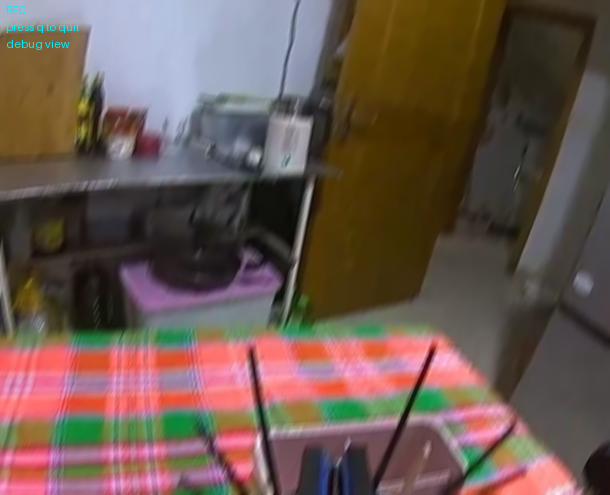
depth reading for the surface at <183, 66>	1.57 metres.
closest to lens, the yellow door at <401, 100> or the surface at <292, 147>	The surface at <292, 147>.
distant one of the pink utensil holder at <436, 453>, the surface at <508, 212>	The surface at <508, 212>.
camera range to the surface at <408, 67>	1.72 metres.
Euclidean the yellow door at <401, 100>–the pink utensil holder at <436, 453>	1.66 metres.
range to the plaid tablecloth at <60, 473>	0.36 metres.
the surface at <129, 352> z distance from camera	0.57 metres.
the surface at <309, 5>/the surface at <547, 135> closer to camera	The surface at <309, 5>.
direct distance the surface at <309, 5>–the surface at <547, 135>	2.75 metres.
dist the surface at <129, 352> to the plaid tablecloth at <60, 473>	0.22 metres.
